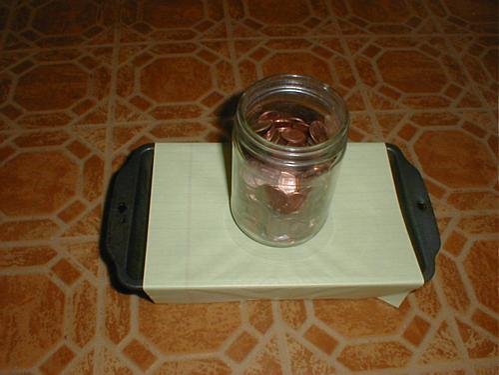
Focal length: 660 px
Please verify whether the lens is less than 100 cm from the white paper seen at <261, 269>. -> yes
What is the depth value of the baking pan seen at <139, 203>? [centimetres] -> about 56.3 cm
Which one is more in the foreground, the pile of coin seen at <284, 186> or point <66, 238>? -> the pile of coin seen at <284, 186>
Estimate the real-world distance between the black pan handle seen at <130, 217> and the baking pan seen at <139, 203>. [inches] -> about 1.0 in
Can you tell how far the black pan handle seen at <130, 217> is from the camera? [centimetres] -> about 54.1 cm
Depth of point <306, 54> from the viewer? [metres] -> about 0.832 m
